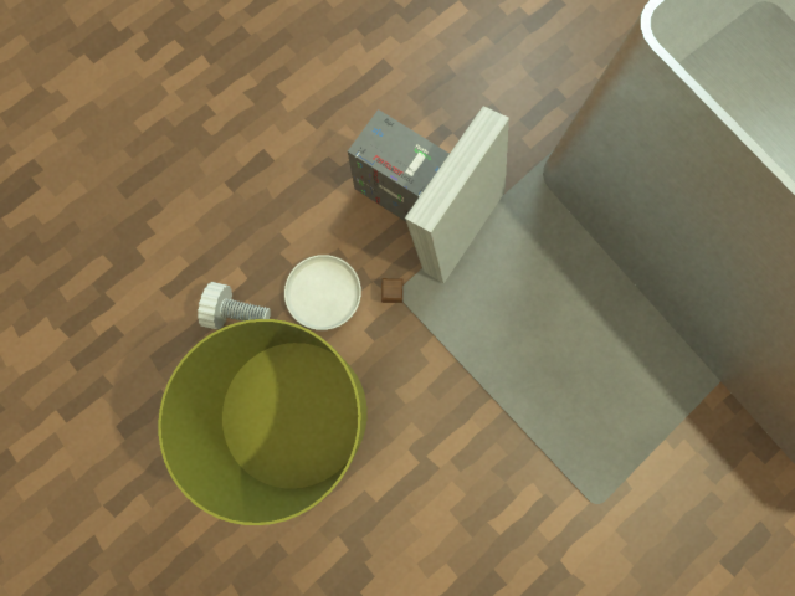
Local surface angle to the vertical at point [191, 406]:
1 degree
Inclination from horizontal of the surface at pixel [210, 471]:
89 degrees
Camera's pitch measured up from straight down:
11 degrees
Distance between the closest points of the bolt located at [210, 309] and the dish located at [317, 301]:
15 millimeters
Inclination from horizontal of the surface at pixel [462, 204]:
79 degrees
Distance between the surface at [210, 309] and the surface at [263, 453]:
127 millimeters
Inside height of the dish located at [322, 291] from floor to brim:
8 millimeters
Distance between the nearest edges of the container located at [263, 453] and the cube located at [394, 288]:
59 millimeters
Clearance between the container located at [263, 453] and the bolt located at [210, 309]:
15 millimeters
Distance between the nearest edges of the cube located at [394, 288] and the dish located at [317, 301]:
18 millimeters
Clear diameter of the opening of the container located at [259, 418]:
123 millimeters
